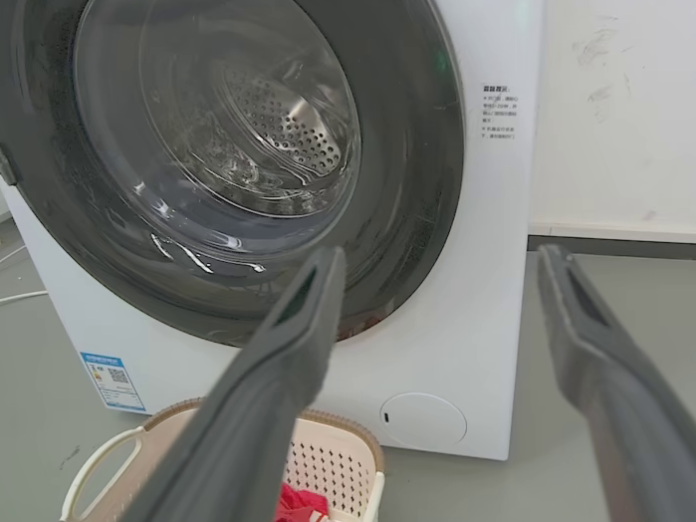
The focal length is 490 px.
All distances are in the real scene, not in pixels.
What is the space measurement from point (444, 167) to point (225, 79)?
25.5cm

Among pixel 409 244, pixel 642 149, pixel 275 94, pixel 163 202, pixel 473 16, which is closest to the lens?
pixel 473 16

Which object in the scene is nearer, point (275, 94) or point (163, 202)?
point (275, 94)

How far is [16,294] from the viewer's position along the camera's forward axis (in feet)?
3.986

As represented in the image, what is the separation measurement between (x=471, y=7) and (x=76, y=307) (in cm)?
62.5

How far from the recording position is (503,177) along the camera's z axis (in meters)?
0.435

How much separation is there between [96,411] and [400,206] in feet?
2.250

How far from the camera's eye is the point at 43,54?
50.6 cm

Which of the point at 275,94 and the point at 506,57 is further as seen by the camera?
the point at 275,94

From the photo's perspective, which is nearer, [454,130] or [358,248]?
[454,130]

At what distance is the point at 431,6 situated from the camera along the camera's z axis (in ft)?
1.135

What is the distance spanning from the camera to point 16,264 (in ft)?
4.394

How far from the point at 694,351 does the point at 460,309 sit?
55.6 cm

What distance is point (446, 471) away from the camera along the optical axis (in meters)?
0.685

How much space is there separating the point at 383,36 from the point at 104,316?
54.2cm

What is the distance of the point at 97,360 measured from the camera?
2.509ft

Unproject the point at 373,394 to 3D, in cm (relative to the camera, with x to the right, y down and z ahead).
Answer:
(3.3, 17.1, 64.3)

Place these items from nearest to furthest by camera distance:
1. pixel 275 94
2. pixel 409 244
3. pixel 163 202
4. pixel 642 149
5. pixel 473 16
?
pixel 473 16, pixel 409 244, pixel 275 94, pixel 163 202, pixel 642 149

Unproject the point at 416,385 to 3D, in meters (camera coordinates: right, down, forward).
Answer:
(0.085, 0.154, 0.614)

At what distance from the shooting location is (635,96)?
0.870 m

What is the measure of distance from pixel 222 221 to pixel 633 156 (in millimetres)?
813

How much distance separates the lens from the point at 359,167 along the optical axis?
457mm

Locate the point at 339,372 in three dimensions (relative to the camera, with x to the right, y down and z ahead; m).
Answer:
(-0.010, 0.138, 0.634)
